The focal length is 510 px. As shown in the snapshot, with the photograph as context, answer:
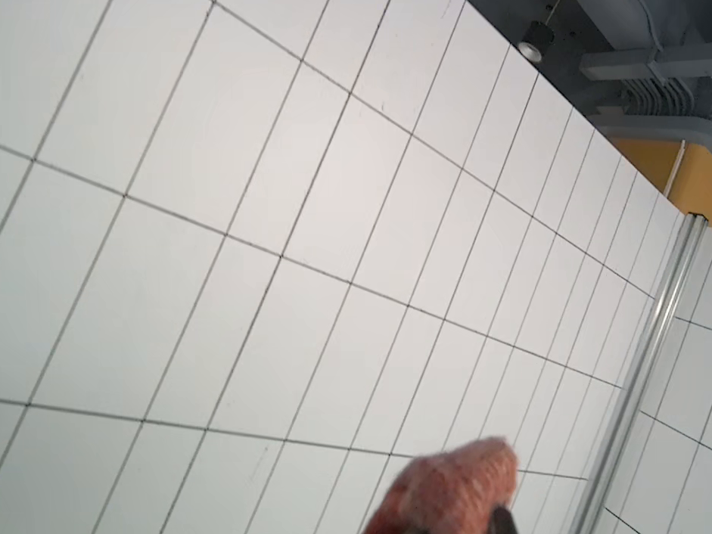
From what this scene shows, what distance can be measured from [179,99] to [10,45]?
4.16 inches

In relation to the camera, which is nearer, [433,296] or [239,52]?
[239,52]

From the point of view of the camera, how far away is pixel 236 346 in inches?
20.22

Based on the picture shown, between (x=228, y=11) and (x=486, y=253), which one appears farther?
(x=486, y=253)

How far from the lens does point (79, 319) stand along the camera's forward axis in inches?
17.68

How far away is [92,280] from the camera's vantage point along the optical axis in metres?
0.447

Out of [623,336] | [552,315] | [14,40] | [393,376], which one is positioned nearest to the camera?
[14,40]

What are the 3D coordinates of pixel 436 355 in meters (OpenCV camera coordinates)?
(0.105, 0.101, 0.625)

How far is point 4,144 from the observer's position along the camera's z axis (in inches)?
15.85

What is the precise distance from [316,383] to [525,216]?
1.083 feet

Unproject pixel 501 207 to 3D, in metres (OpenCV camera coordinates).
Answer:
(0.190, -0.071, 0.627)

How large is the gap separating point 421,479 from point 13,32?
427mm

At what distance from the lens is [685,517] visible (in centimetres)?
70.9

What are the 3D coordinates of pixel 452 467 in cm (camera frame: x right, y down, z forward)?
(1.8, 3.3, 9.0)

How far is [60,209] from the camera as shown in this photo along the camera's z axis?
16.79 inches

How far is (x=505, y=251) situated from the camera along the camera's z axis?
0.644 meters

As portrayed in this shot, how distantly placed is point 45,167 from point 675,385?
0.856 metres

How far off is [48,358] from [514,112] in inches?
20.50

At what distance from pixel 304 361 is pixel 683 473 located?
0.619 m

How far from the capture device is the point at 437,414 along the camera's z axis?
2.105 ft

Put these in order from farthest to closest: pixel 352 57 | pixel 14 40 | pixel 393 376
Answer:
pixel 393 376 → pixel 352 57 → pixel 14 40

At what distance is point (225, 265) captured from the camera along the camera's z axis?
49.1 centimetres

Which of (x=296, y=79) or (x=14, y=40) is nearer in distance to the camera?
(x=14, y=40)
